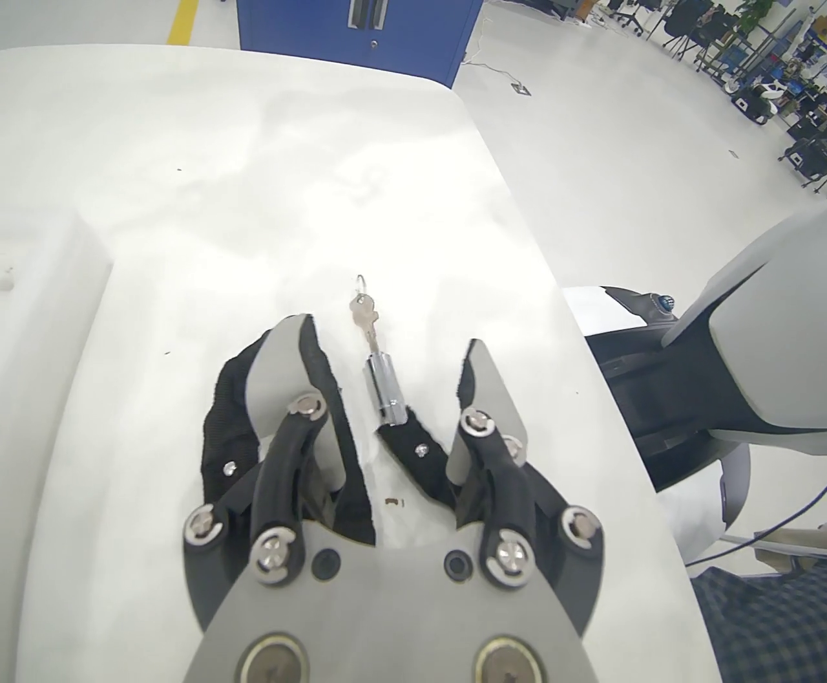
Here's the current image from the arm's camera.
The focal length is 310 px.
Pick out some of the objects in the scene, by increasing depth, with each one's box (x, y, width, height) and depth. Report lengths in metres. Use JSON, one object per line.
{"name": "silver key", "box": [350, 292, 30, 61], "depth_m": 0.235}
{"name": "blue metal cabinet", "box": [237, 0, 245, 87], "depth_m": 0.813}

